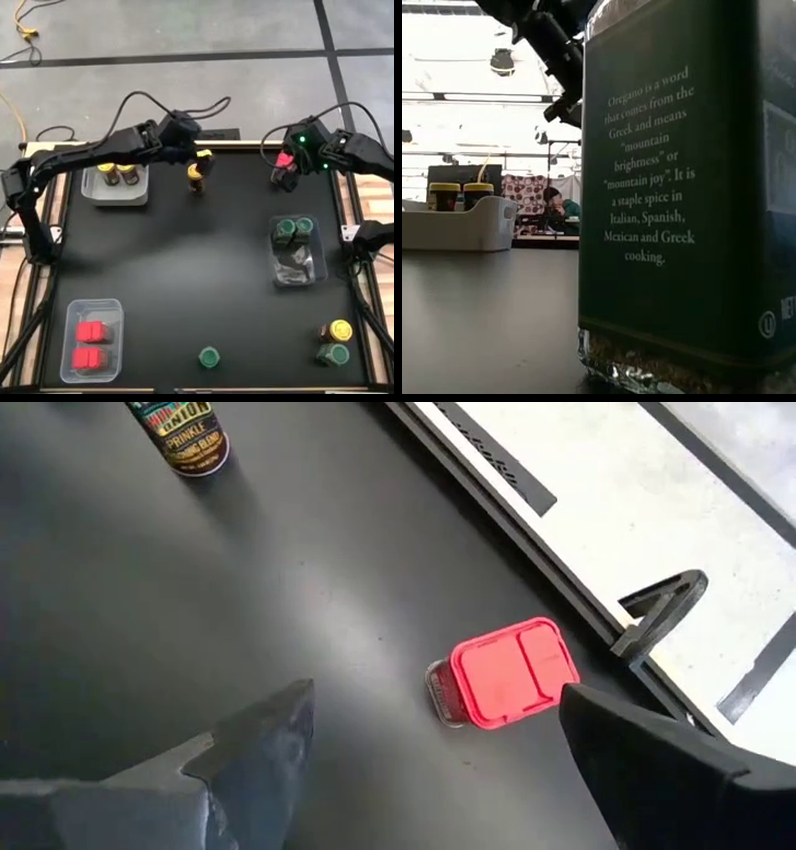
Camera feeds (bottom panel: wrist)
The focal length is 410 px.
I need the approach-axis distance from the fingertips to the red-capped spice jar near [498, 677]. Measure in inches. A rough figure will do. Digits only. 4
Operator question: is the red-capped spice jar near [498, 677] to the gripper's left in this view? nope
